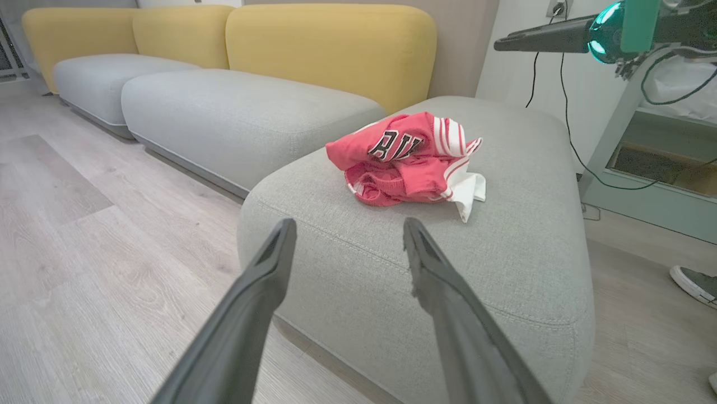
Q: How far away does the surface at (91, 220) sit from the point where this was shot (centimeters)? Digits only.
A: 90.9
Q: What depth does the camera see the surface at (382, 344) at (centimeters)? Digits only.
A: 38.3
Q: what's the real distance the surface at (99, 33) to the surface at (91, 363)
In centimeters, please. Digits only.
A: 253.3
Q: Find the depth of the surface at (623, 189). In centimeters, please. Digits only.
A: 111.8
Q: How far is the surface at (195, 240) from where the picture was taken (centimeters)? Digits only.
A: 85.6
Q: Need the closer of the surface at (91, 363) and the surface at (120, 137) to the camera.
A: surface at (91, 363)
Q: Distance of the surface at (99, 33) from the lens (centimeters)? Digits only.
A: 196.2
